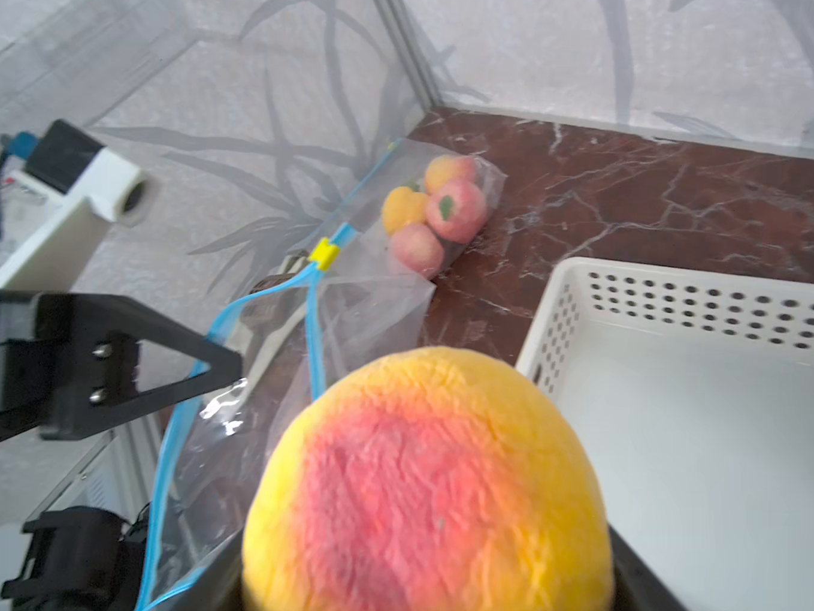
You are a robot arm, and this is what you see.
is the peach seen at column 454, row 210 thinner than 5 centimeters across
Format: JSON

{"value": false}

